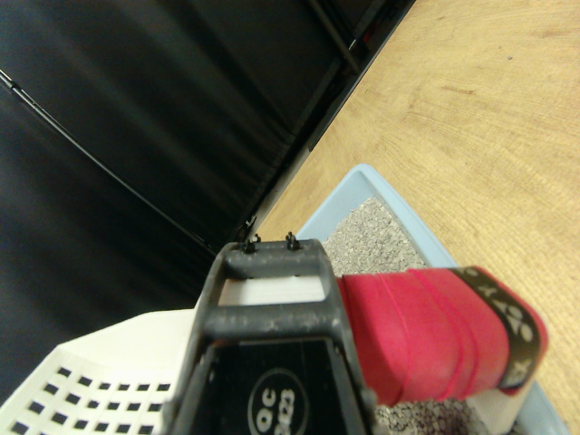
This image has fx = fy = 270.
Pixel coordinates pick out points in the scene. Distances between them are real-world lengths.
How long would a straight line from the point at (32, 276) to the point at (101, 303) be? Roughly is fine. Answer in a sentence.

As the crow flies, the point at (32, 276) to the point at (101, 303) is 13 centimeters.

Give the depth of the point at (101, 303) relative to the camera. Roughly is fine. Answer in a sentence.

The point at (101, 303) has a depth from the camera of 57 centimeters.

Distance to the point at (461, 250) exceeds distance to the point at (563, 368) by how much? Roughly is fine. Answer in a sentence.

The additional distance from the camera to the point at (461, 250), beyond the point at (563, 368), is 7 centimeters.

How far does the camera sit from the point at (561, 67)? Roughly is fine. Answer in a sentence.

In this image, the depth of the point at (561, 67) is roughly 18 centimeters.

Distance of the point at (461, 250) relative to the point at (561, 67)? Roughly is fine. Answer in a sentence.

The straight-line distance between the point at (561, 67) and the point at (461, 250) is 14 centimeters.

